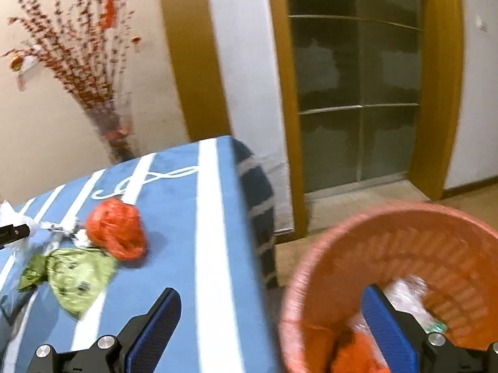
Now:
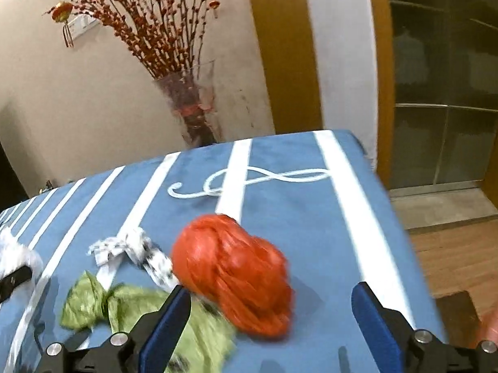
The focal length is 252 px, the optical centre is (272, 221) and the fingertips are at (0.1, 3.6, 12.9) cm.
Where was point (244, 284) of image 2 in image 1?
[114, 226]
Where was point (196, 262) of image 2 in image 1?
[93, 222]
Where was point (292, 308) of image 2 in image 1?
[147, 245]
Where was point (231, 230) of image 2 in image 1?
[114, 202]
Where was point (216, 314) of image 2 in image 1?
[107, 255]
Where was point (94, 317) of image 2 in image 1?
[39, 276]
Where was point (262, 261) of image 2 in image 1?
[125, 213]
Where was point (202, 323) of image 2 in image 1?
[99, 262]
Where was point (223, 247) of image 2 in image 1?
[107, 210]
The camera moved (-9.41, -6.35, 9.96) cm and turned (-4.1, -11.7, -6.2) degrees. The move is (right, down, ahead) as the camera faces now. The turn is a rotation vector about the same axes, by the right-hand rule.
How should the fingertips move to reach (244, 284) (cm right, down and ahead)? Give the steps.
In image 1: (114, 226)
Lens distortion: noticeable, but triangulation still works here
With the camera's turn undone = (114, 226) rotated by (4.1, 11.7, 6.2) degrees = (179, 195)
Parallax in y = 195 - 284 = -89 px
Pixels from centre = 195 - 221 = -26 px
Depth = (focal length * move down - pixels from centre * move ahead) / parallax = (252 * (-6.35) - (-26) * 9.96) / (-89) = (-1600.2 - (-258.96)) / (-89) = -1341.24 / (-89) = 15.1 cm
Right of the camera = (x - centre x) * depth / focal length = (244 - 272) * 15.1 / 252 = -1.7 cm
Down from the camera = (y - centre y) * depth / focal length = (284 - 221) * 15.1 / 252 = 3.8 cm
From the fingertips = (right, down, depth) - fingertips = (-1.7, 3.8, 15.1) - (0.1, 3.6, 12.9) = (-1.8, 0.2, 2.2) cm
Is that point where the fingertips would close? no
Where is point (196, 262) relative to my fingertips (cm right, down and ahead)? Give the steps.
In image 1: (93, 222)
Lens distortion: too large to triangulate
Depth ≈ 16.3 cm
Right of the camera ≈ -5.1 cm
Down from the camera ≈ 2.8 cm
From the fingertips = (right, down, depth) - fingertips = (-5.1, 2.8, 16.3) - (0.1, 3.6, 12.9) = (-5.2, -0.8, 3.4) cm
Is that point where the fingertips would close? no
